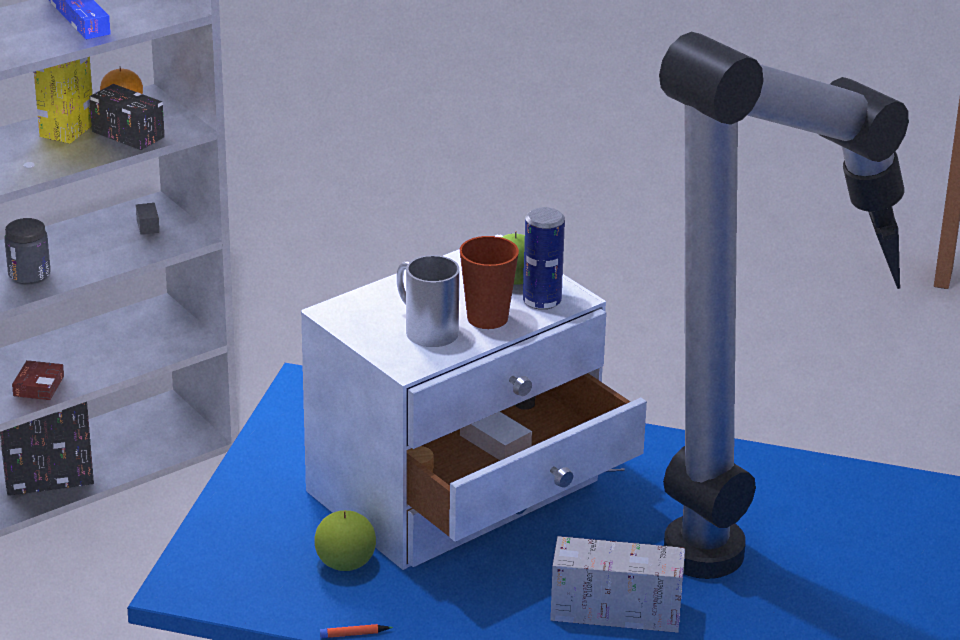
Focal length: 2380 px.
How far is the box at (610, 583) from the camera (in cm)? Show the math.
Physical size ~ 16.7 cm
Edges: (552, 578), (681, 590)
Size in the image = sqrt((681 - 552)**2 + (590 - 578)**2) = 130 px
Distance from the camera = focal length * physical size / size in the image = 2380 * 16.7 / 130 = 305.7 cm
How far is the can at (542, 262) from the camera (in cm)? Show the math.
Physical size ~ 14.1 cm
Edges: (541, 309), (545, 207)
Size in the image = sqrt((545 - 541)**2 + (309 - 207)**2) = 102 px
Distance from the camera = focal length * physical size / size in the image = 2380 * 14.1 / 102 = 329.0 cm
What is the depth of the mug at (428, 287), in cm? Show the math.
Physical size ~ 12.1 cm
Edges: (428, 255), (428, 346)
Size in the image = 346 - 255 = 91 px
Distance from the camera = focal length * physical size / size in the image = 2380 * 12.1 / 91 = 316.5 cm
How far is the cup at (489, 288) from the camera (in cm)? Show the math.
Physical size ~ 12.3 cm
Edges: (489, 236), (489, 328)
Size in the image = 328 - 236 = 92 px
Distance from the camera = focal length * physical size / size in the image = 2380 * 12.3 / 92 = 318.2 cm
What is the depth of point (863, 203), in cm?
316.7
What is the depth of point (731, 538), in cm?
323.7
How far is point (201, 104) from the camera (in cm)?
444.7
